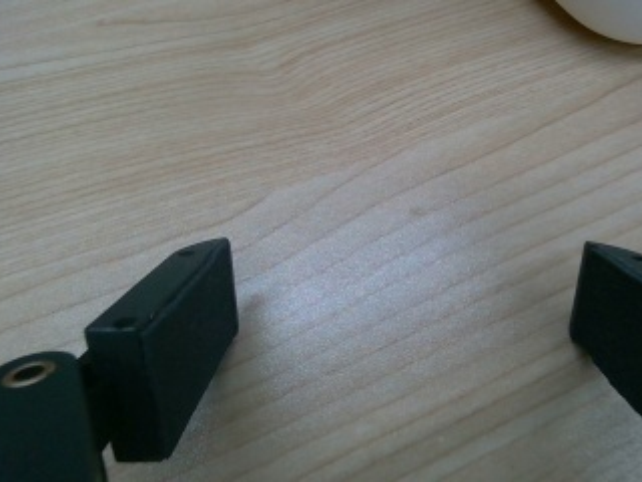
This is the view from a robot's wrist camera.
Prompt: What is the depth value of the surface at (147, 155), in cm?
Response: 13.3 cm or so.

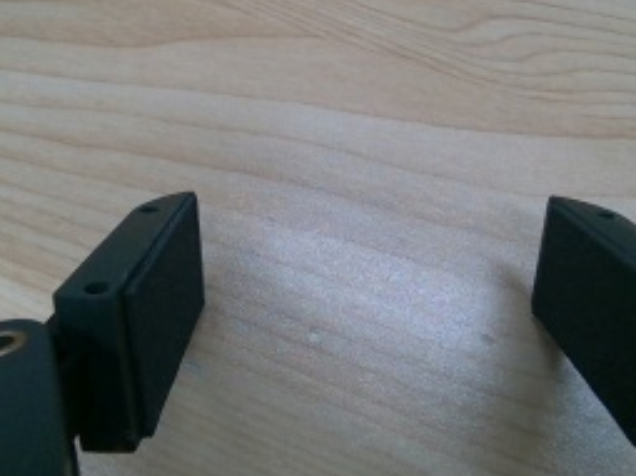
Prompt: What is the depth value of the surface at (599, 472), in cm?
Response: 9.2 cm or so.

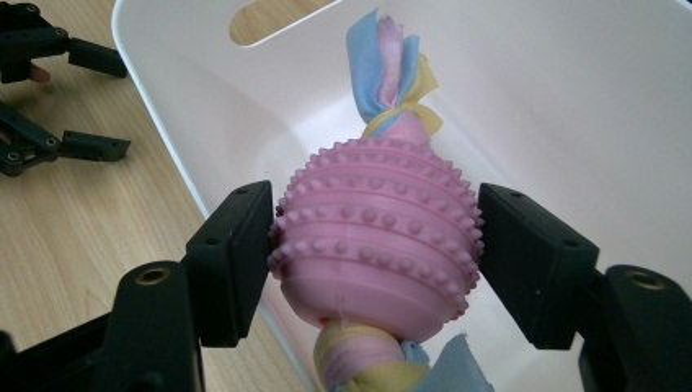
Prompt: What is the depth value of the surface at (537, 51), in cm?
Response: 19.2 cm or so.

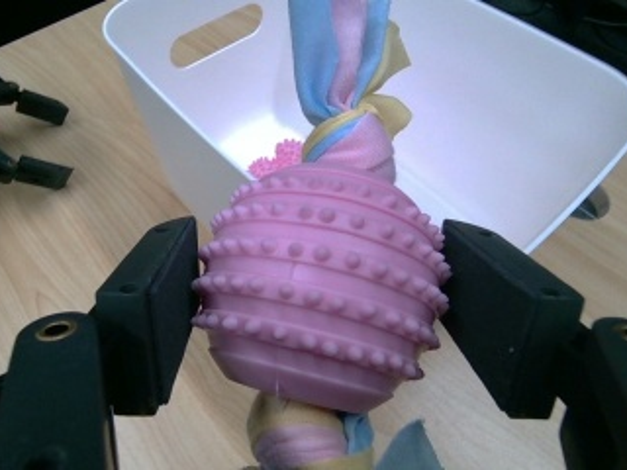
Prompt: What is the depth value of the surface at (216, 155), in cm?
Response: 19.1 cm or so.

